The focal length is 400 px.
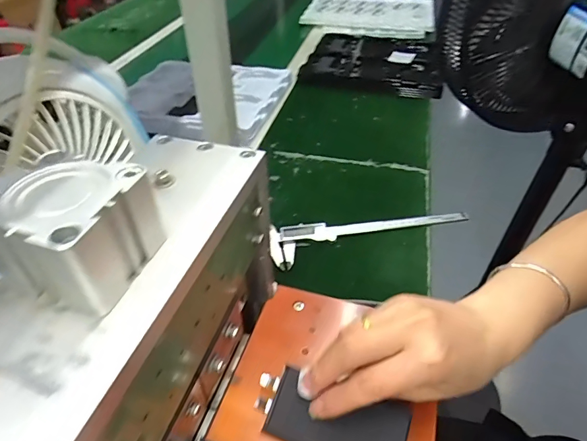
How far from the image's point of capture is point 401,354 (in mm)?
231

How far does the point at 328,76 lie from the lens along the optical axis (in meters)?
0.900

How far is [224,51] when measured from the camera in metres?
0.519

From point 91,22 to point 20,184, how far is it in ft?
4.600

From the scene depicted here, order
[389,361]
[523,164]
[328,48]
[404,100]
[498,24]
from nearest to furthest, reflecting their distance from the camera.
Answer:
[389,361] → [498,24] → [523,164] → [404,100] → [328,48]

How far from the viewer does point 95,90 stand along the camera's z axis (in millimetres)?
416

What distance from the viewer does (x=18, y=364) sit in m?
0.149

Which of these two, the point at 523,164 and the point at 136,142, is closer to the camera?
the point at 136,142

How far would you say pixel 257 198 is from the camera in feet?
0.883

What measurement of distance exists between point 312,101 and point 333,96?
0.049 m

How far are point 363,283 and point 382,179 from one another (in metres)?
0.239

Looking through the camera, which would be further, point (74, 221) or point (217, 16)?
point (217, 16)

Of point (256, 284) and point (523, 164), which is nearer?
point (256, 284)

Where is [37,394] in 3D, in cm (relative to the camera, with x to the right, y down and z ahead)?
(-9.1, 6.2, 14.0)

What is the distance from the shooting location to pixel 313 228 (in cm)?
54.2

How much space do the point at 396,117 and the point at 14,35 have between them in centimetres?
68.4

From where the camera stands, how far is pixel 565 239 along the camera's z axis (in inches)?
13.42

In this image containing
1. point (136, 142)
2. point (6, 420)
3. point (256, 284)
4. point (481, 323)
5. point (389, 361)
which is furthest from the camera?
point (136, 142)

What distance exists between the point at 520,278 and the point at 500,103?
1.308 feet

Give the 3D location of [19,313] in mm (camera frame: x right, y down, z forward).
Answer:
(-114, 39, 165)

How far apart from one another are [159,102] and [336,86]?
1.222 ft

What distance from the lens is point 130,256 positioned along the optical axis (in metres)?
0.175

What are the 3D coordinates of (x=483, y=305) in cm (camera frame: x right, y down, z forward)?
(13.4, 6.0, 28.5)
